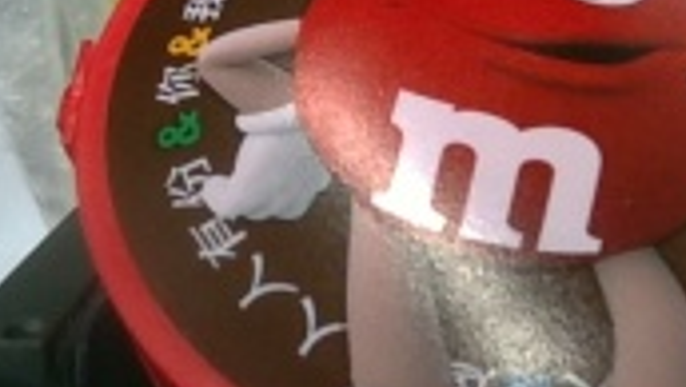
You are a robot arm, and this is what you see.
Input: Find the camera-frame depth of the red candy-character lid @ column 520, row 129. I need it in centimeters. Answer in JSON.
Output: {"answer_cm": 7.0}
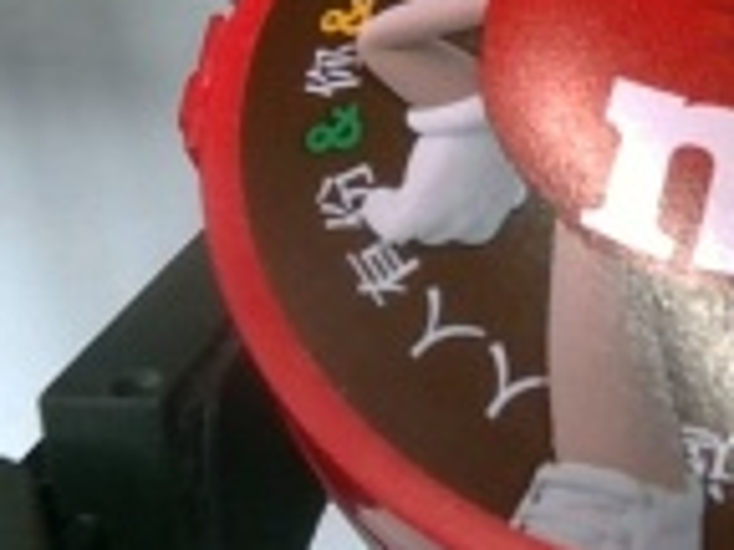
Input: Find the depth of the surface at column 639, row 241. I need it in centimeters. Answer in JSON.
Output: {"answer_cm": 6.3}
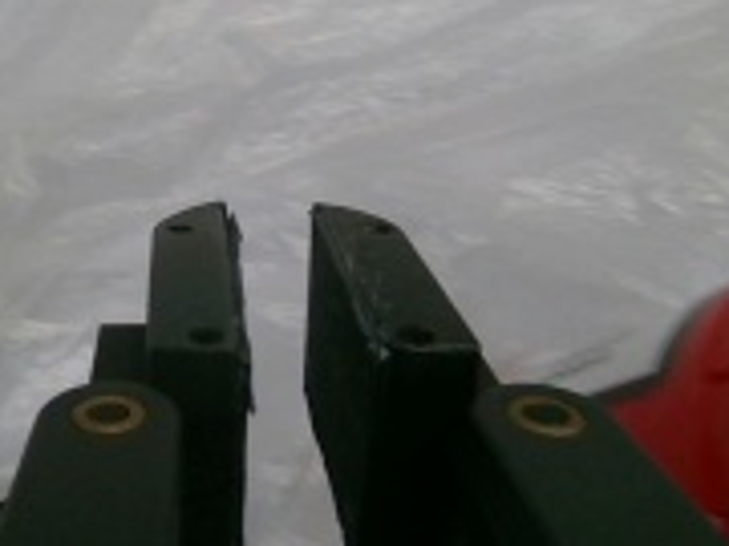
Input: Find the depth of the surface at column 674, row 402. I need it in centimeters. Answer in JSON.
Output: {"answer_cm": 10.7}
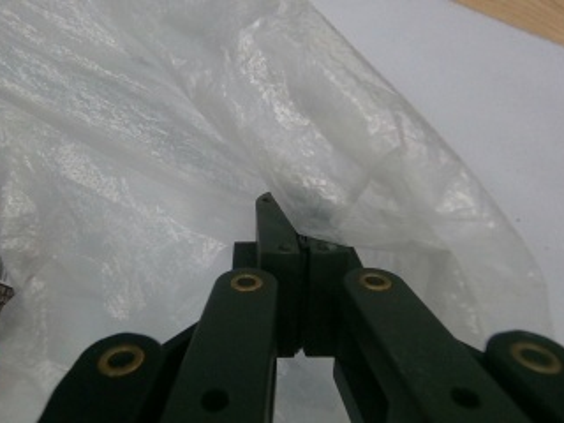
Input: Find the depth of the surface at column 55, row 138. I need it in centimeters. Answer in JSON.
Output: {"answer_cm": 13.4}
